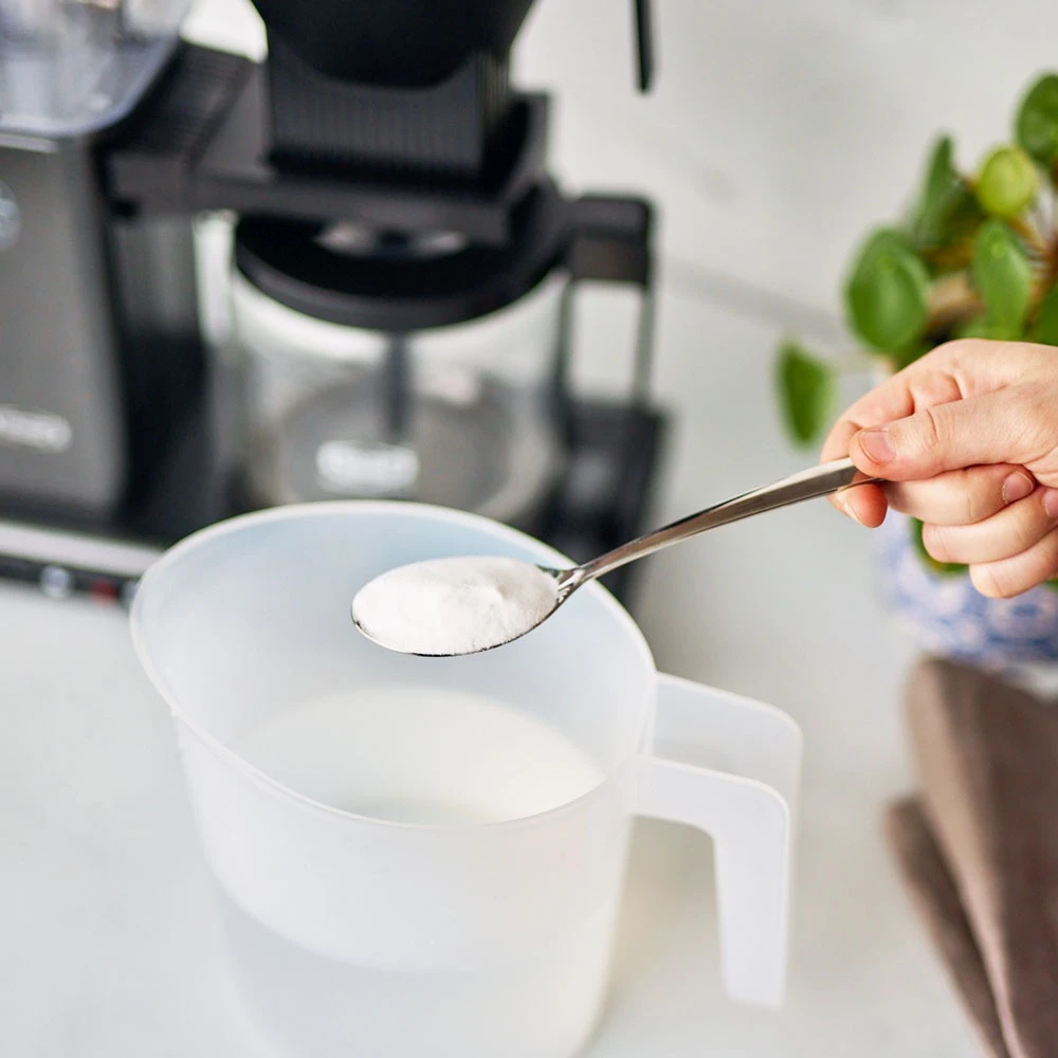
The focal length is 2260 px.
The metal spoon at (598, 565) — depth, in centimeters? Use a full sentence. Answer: From the viewpoint of this photo, the metal spoon at (598, 565) is 71.6 cm away.
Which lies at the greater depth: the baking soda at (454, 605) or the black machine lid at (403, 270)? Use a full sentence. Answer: Of the baking soda at (454, 605) and the black machine lid at (403, 270), the one with the larger depth is the black machine lid.
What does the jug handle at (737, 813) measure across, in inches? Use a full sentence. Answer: The real-world width of the jug handle at (737, 813) is close to 1.9 in.
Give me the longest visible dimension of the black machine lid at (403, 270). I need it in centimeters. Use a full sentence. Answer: Based on the photo, the length of the black machine lid at (403, 270) is estimated at 11.6 cm.
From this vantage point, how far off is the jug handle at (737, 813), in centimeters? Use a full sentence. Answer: The range from the camera to the jug handle at (737, 813) is 68.9 cm.
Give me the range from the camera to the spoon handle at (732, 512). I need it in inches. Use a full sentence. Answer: Along the camera's viewing axis, the spoon handle at (732, 512) is 27.8 in out.
